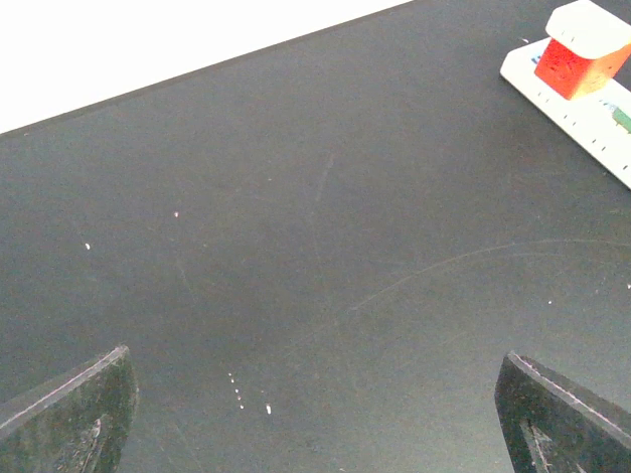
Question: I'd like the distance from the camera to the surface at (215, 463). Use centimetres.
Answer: 27.9 cm from the camera.

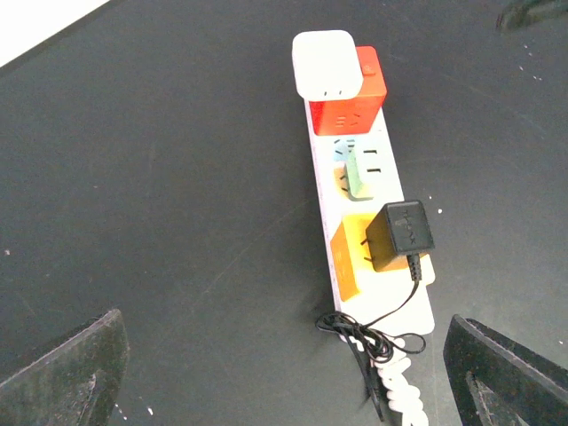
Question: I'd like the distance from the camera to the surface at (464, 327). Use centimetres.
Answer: 8.6 cm from the camera.

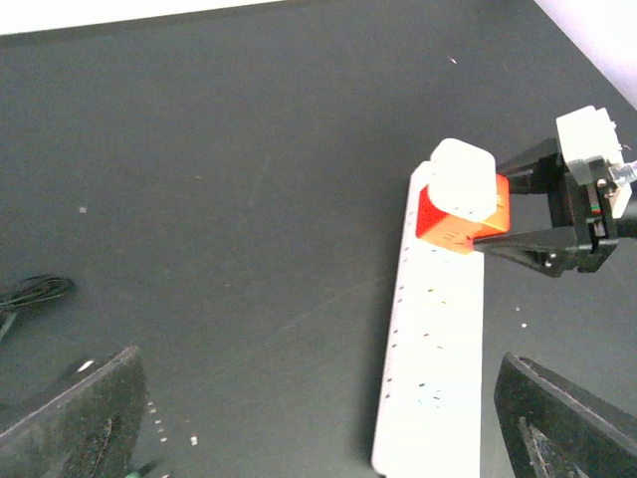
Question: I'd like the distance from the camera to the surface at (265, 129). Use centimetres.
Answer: 41.1 cm from the camera.

